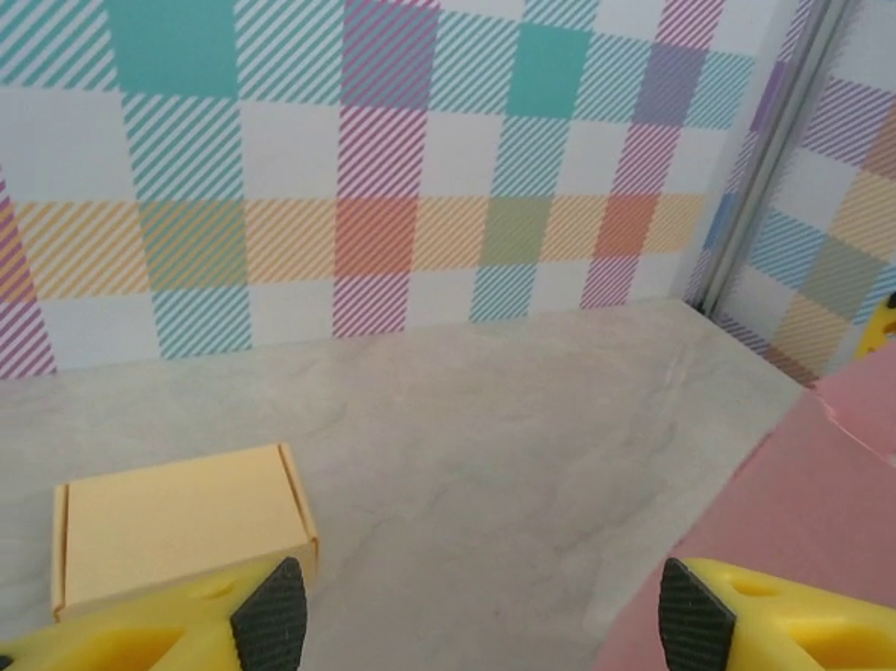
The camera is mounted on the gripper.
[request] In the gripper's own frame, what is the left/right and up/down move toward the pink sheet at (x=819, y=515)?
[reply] 8.2 centimeters to the right; 2.3 centimeters down
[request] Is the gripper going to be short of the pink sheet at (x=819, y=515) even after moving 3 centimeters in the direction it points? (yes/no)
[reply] Yes
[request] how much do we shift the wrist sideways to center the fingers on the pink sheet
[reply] 8.2 centimeters to the right
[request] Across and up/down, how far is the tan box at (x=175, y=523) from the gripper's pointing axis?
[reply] 20.0 centimeters to the left; 19.3 centimeters down
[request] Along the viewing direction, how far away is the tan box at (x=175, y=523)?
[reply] Approximately 39.1 centimeters
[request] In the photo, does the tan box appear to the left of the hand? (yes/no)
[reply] Yes
